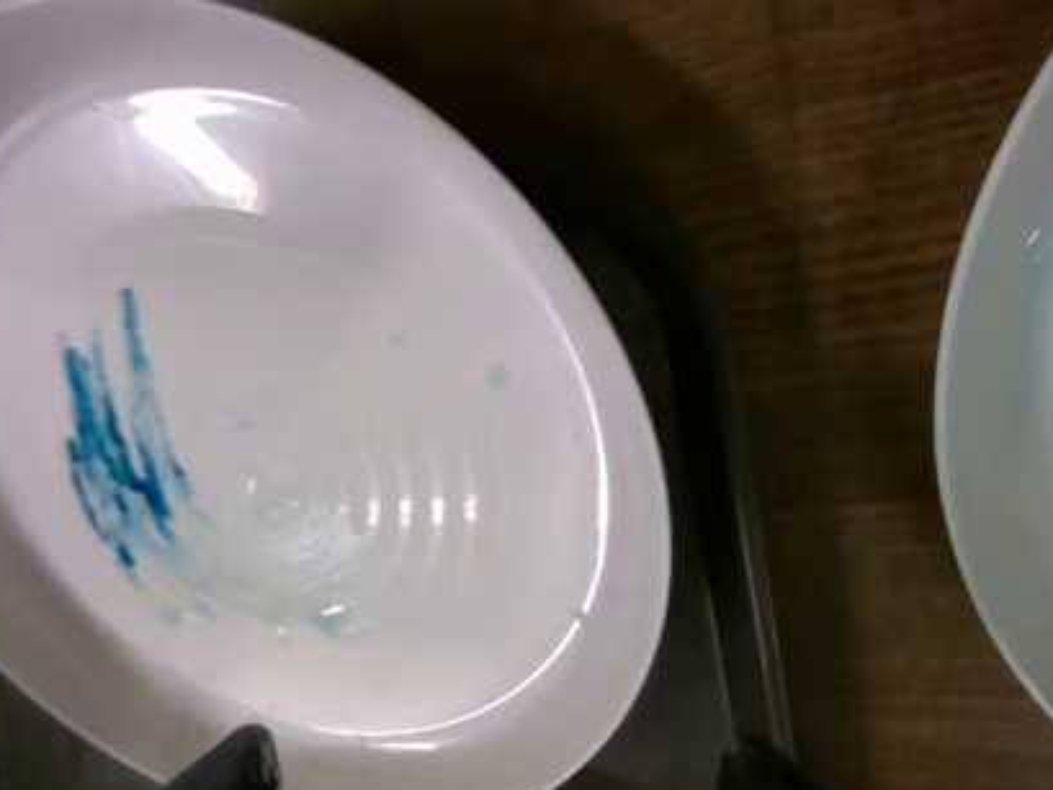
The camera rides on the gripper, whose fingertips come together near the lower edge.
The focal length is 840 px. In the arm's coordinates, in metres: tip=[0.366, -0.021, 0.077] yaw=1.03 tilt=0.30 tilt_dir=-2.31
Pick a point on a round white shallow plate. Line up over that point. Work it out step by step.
Round white shallow plate: pixel (243, 425)
Spot straight below the gripper: (605, 518)
Error right in the picture ~ -0.080 m
Error up in the picture ~ 0.008 m
Picture right, in the arm's axes = (cos(yaw), sin(yaw)) = (cos(1.03), sin(1.03)) = (0.515, 0.857)
Picture up, in the arm's axes = (-sin(yaw), cos(yaw)) = (-0.857, 0.515)
Move = error right * picture right + error up * picture up = -0.080 * (0.515, 0.857) + 0.008 * (-0.857, 0.515) = (-0.048, -0.064) m
Goal = tip + move = (0.366, -0.021) + (-0.048, -0.064) = (0.318, -0.085) m
Length of the move = sqrt((-0.048)**2 + (-0.064)**2) = 0.080 m
Lined up before moving (within 0.02 m)? 0.080 >= 0.02, so no
